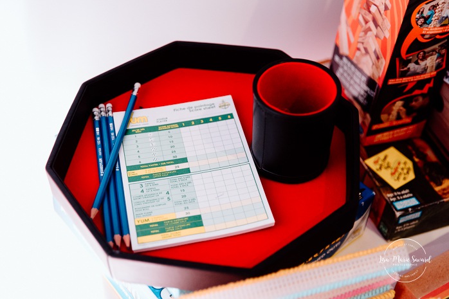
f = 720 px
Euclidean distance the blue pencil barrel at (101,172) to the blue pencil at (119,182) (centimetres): 2.3
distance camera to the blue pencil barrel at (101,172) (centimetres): 73.3
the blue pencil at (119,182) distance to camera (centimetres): 72.5
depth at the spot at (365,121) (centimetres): 87.4
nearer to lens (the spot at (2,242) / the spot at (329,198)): spot at (329,198)
